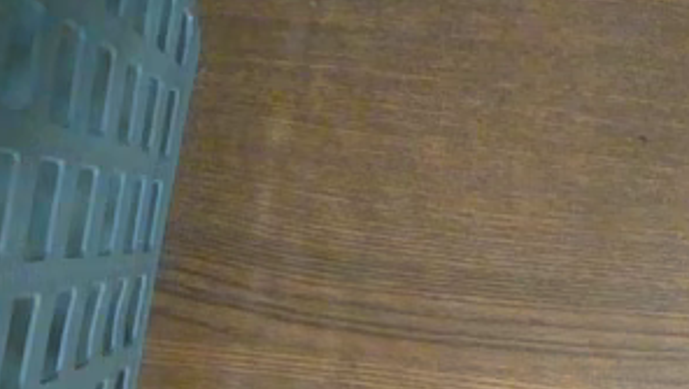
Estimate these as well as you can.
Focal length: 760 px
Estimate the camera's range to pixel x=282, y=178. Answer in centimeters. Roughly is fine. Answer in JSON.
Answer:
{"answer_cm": 36}
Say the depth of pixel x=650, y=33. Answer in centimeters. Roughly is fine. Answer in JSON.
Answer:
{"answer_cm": 33}
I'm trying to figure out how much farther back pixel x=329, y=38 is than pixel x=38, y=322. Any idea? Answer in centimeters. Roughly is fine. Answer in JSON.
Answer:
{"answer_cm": 10}
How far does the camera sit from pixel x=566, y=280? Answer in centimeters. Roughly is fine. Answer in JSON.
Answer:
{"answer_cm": 33}
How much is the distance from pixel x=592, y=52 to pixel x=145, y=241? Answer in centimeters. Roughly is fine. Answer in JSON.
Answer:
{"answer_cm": 21}
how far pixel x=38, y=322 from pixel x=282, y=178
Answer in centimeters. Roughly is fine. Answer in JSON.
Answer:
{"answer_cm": 13}
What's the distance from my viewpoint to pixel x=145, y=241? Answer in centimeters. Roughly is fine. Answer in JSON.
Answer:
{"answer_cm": 34}
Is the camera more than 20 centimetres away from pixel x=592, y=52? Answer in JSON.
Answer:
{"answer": true}
